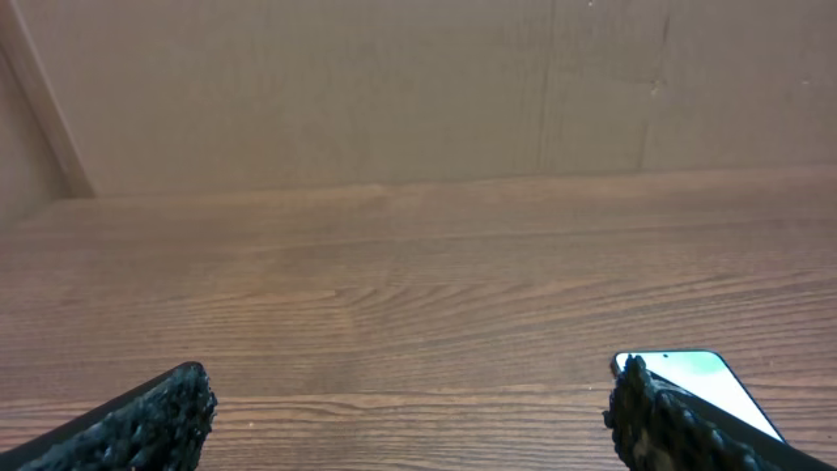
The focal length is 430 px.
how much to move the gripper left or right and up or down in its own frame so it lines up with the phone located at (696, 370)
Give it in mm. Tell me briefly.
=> Shift 191 mm right and 137 mm down.
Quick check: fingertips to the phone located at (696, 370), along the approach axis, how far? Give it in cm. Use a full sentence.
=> The phone located at (696, 370) lies ahead of the gripper tips, along the gripper axis, by 14.9 cm.
